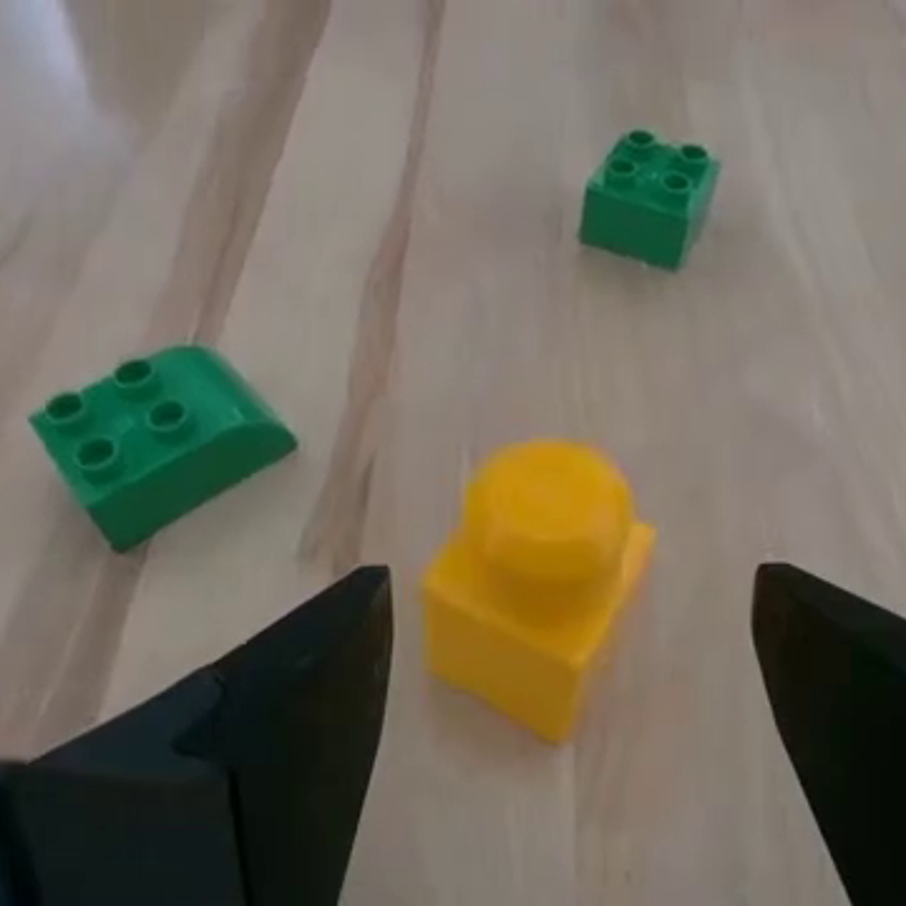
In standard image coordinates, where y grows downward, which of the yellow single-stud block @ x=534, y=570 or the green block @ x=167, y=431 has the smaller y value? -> The green block
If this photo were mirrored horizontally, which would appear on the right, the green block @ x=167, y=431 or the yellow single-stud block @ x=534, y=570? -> The green block
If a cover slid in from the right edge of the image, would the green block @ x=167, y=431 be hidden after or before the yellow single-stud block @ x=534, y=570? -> After
